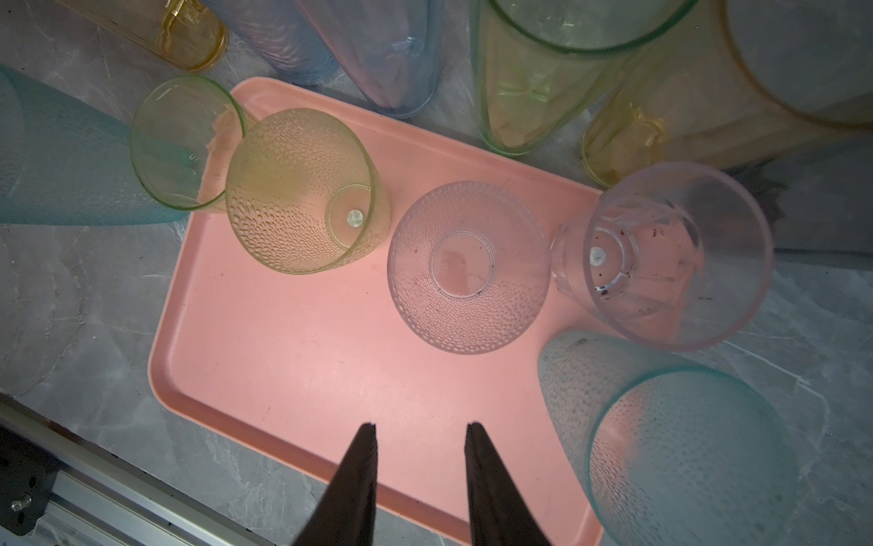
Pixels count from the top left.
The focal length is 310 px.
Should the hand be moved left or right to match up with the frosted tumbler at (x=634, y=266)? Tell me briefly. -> Horizontally, the frosted tumbler at (x=634, y=266) is offset from the gripper to the right.
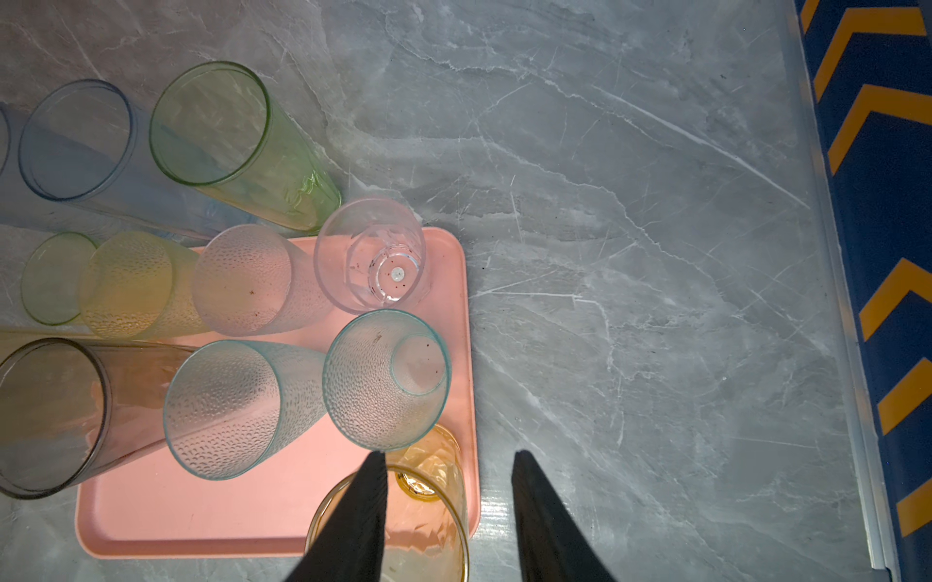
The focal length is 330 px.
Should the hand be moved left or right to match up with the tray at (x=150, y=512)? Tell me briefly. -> Horizontally, the tray at (x=150, y=512) is offset from the gripper to the left.
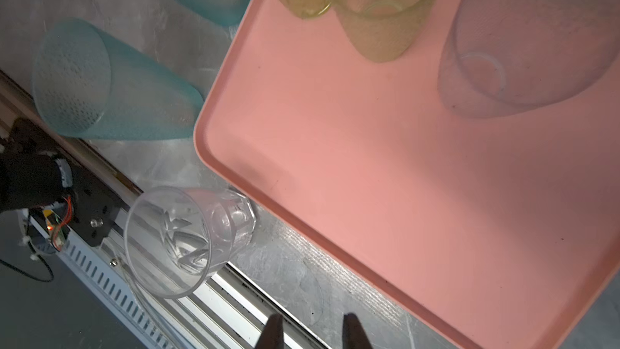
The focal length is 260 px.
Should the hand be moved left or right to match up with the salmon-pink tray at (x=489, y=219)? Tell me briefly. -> Horizontally, the salmon-pink tray at (x=489, y=219) is offset from the gripper to the right.
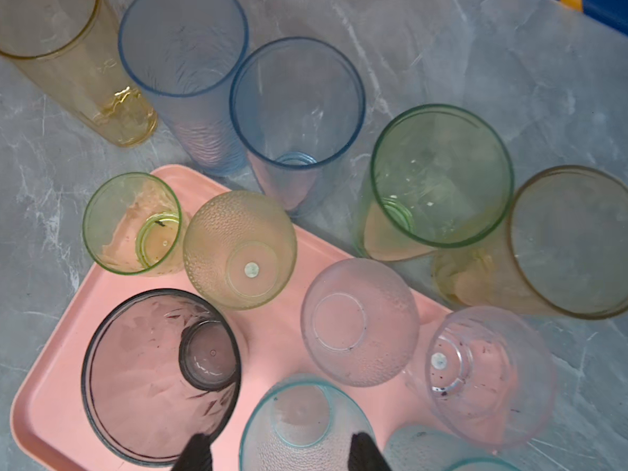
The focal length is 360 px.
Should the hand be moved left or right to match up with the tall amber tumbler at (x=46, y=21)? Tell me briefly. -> Horizontally, the tall amber tumbler at (x=46, y=21) is offset from the gripper to the left.
